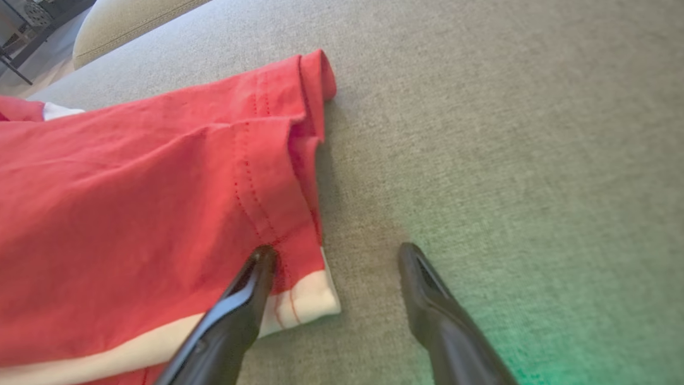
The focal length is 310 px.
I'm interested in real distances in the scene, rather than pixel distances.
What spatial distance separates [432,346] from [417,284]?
16mm

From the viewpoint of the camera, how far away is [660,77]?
0.105 m

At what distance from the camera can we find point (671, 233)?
0.080 m

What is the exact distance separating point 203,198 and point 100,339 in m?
0.057

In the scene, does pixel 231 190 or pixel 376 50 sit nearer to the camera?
pixel 231 190

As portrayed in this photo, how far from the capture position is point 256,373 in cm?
8.8

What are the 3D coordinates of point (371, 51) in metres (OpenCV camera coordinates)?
(0.014, -0.064, 0.151)

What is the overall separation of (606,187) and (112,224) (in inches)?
5.86

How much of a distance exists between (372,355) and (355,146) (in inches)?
2.92

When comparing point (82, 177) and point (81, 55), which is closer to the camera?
point (82, 177)

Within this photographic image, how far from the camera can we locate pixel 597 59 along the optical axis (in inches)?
4.55

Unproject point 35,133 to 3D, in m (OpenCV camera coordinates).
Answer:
(-0.125, -0.025, 0.121)

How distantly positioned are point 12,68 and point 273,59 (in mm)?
2273

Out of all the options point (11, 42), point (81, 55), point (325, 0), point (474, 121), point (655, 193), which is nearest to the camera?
point (655, 193)

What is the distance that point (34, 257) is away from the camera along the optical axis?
93 mm

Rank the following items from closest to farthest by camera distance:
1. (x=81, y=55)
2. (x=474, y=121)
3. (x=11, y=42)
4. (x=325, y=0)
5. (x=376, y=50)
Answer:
(x=474, y=121)
(x=376, y=50)
(x=325, y=0)
(x=81, y=55)
(x=11, y=42)

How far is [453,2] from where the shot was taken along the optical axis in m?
0.157

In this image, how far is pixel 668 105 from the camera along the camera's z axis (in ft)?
0.325

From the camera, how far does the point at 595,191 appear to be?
90 mm

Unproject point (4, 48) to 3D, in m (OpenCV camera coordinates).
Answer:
(-2.486, -1.076, 2.183)

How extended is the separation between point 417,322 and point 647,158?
0.082m

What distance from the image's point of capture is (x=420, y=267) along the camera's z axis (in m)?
0.086
